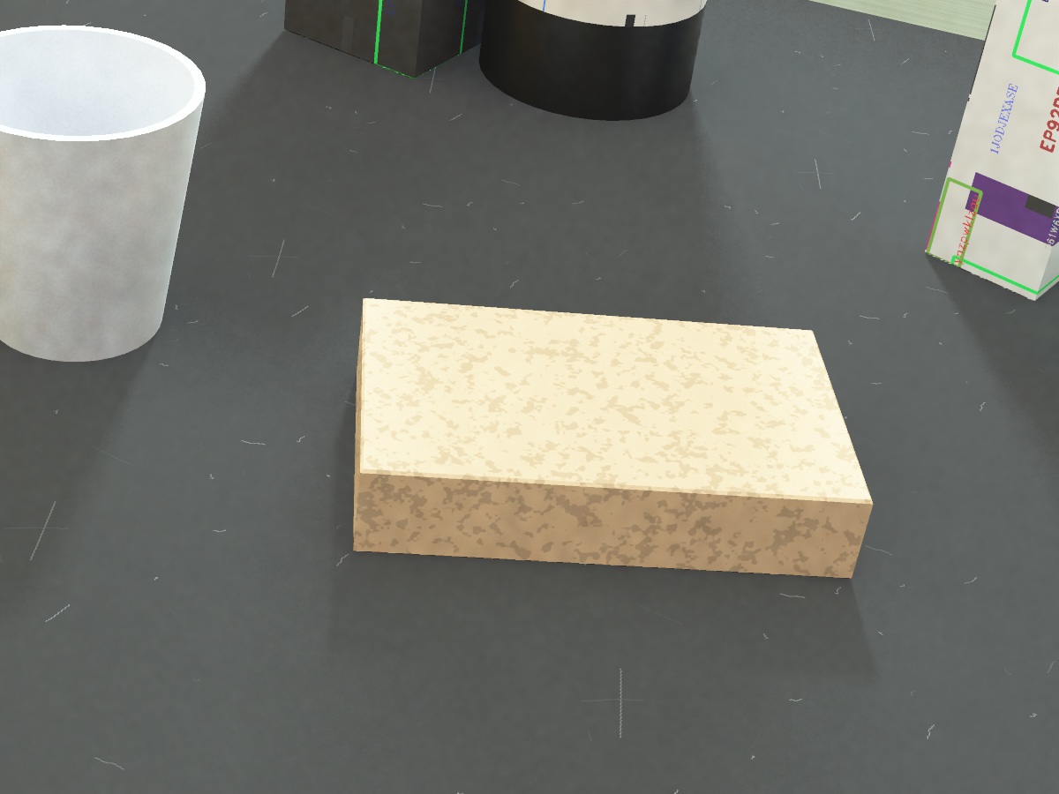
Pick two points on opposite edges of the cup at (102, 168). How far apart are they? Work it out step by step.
Real size ~ 9.9 cm
Edge pixels: (102, 28), (102, 358)
Apparent size = 358 - 28 = 330 px
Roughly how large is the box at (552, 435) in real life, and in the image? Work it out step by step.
Real size ~ 13.8 cm
Edge pixels: (355, 424), (854, 452)
Apparent size = sqrt((854 - 355)**2 + (452 - 424)**2) = 500 px
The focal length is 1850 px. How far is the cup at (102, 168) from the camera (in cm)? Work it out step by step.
Depth = focal length * real size / apparent size = 1850 * 9.9 / 330 = 55.5 cm
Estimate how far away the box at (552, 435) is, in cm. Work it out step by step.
Depth = focal length * real size / apparent size = 1850 * 13.8 / 500 = 51.1 cm
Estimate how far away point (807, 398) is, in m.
0.533
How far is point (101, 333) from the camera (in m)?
0.546
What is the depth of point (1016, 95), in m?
0.627
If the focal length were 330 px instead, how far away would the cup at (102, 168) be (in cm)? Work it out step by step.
Depth = focal length * real size / apparent size = 330 * 9.9 / 330 = 9.9 cm
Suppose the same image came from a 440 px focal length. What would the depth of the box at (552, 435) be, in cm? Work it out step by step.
Depth = focal length * real size / apparent size = 440 * 13.8 / 500 = 12.1 cm
